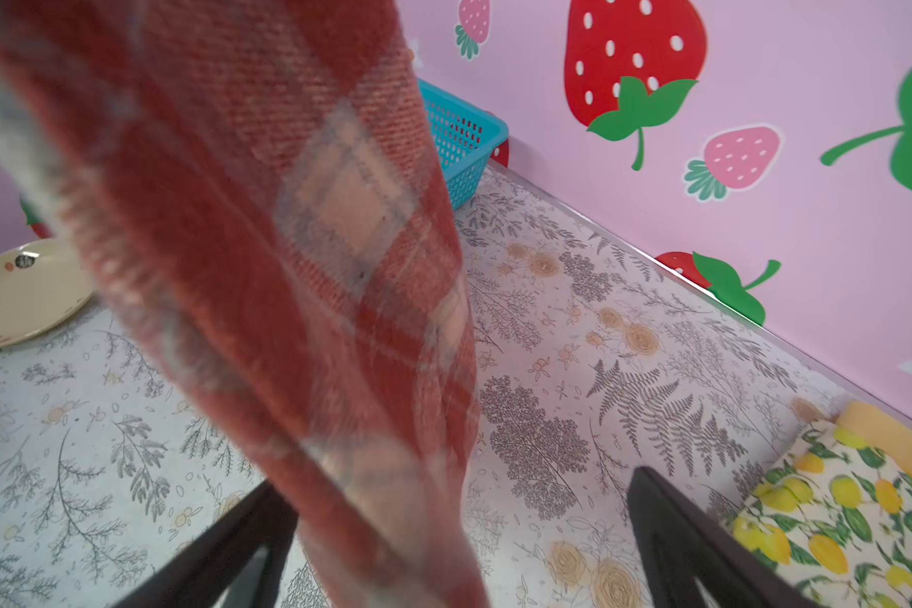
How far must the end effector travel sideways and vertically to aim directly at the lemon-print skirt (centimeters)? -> right 29.2; down 17.7
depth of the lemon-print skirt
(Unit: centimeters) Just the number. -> 26.3
